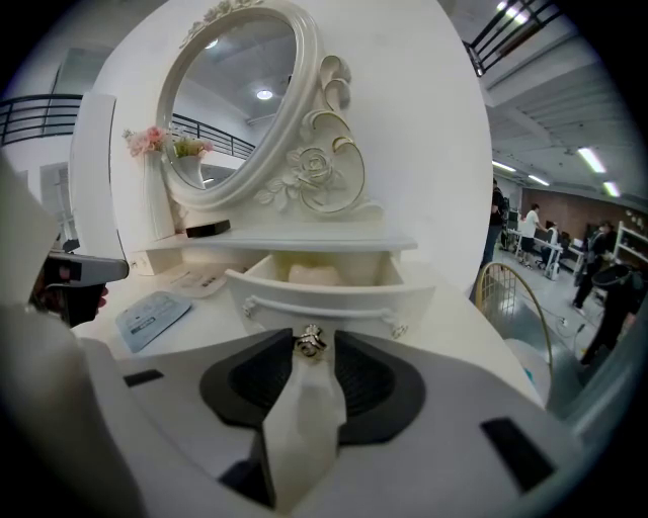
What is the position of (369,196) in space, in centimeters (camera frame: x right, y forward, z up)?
(8.7, 25.1, 10.9)

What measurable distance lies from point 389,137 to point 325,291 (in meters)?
0.291

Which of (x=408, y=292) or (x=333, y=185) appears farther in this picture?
(x=333, y=185)

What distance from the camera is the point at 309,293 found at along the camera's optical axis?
10.8 cm

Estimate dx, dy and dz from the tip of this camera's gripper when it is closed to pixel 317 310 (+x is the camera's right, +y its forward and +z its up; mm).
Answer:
(6, 2, 15)

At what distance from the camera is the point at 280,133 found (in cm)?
21.7

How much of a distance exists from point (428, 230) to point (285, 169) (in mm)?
302

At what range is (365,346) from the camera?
0.247 ft

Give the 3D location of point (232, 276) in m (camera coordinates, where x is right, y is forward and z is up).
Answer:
(-0.077, 0.125, -0.016)

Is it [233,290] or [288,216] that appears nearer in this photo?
[233,290]

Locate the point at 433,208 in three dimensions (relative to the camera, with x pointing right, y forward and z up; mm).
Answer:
(223, 250, 97)

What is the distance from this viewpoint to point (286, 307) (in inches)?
4.46

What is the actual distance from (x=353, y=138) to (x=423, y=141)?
137 millimetres

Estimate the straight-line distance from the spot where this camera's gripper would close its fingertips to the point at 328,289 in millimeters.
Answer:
34

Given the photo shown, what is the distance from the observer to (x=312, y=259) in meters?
0.182

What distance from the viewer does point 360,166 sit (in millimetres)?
225

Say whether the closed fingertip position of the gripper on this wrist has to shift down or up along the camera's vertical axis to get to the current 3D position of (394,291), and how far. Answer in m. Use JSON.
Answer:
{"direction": "up", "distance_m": 0.029}

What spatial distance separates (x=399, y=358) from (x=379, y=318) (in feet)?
0.146

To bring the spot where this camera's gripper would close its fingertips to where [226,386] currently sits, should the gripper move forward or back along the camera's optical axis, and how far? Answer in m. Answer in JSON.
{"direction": "back", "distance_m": 0.064}

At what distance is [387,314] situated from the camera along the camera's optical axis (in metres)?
0.102

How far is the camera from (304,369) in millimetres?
115

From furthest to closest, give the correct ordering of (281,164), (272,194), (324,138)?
(272,194) → (281,164) → (324,138)

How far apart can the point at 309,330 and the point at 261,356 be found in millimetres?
47

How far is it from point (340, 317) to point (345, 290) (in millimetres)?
21

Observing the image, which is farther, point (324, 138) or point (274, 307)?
point (324, 138)

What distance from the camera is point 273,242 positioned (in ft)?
0.551

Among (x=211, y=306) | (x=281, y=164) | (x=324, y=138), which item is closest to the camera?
(x=211, y=306)
